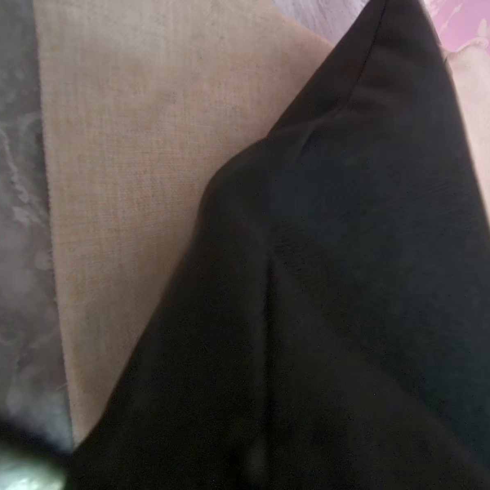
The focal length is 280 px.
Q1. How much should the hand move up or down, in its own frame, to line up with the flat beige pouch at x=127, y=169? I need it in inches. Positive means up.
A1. 2.5

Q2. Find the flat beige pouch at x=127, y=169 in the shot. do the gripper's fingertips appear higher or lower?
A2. lower

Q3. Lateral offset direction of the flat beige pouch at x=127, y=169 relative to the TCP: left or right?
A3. left

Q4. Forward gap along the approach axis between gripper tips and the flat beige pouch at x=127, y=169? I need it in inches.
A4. 1.9

